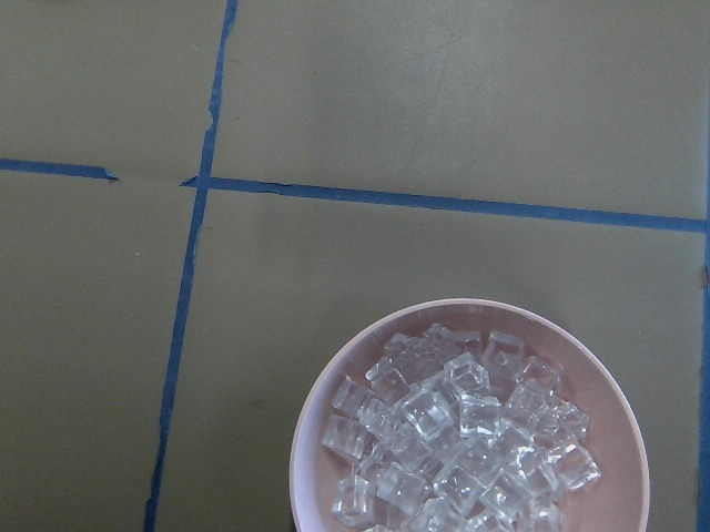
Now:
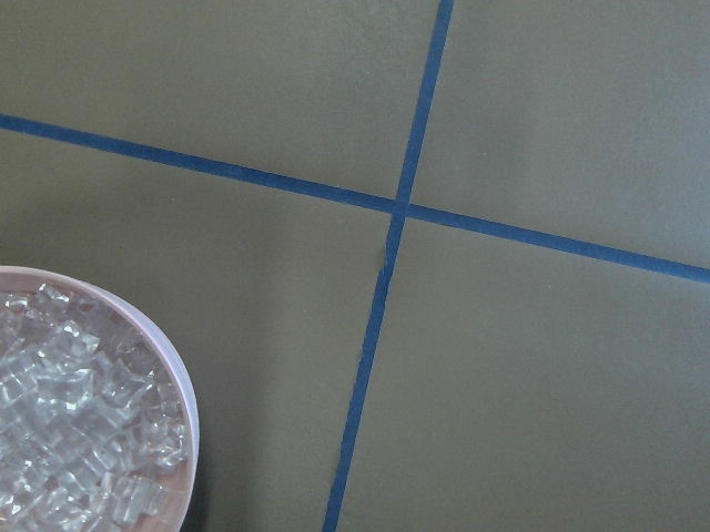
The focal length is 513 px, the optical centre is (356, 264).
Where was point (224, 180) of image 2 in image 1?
[544, 222]
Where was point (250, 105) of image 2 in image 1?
[556, 156]
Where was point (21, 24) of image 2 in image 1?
[351, 117]
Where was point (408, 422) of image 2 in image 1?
out of view
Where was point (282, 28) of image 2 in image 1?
[573, 88]
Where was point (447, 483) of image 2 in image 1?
out of view
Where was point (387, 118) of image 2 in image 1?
[682, 149]
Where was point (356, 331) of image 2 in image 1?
[693, 348]
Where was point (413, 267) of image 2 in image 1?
out of view
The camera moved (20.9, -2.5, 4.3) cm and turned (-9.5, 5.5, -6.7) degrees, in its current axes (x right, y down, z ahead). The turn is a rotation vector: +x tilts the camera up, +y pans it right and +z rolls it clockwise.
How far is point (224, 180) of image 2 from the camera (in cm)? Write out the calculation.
Match in image 1: (544, 222)
Lens distortion: small
With the camera's turn undone = (544, 222) rotated by (9.5, -5.5, 6.7) degrees = (502, 157)
Parallax in x = 502 − 224 = 278 px
Pixels from centre = 502 − 356 = 146 px
Depth = (focal length × move right − pixels from centre × move ahead) ÷ parallax = (513 × 20.9 − 146 × 4.3) ÷ 278 = (10721.7 − 627.8) ÷ 278 = 10093.9 ÷ 278 = 36.3 cm
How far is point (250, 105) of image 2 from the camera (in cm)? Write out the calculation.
Match in image 1: (556, 156)
Lens distortion: small
With the camera's turn undone = (556, 156) rotated by (9.5, -5.5, 6.7) degrees = (525, 91)
Parallax in x = 525 − 250 = 275 px
Pixels from centre = 525 − 356 = 169 px
Depth = (focal length × move right − pixels from centre × move ahead) ÷ parallax = (513 × 20.9 − 169 × 4.3) ÷ 275 = (10721.7 − 726.7) ÷ 275 = 9995 ÷ 275 = 36.3 cm
